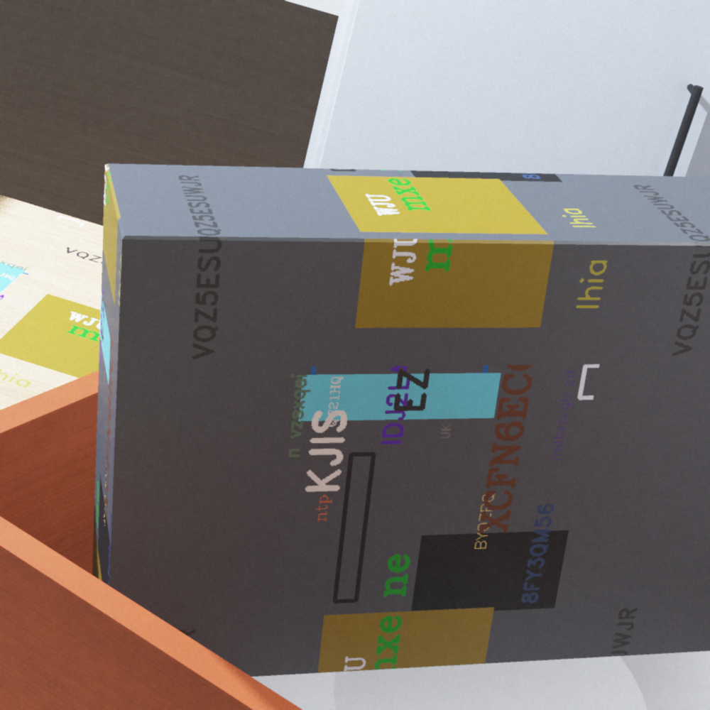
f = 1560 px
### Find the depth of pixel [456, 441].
0.485 m.

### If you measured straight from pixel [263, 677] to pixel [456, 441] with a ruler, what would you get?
0.114 m.

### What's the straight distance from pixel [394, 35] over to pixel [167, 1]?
3.069 m.

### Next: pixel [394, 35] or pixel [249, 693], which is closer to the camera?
Pixel [249, 693].

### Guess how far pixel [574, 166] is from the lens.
1.811 m.

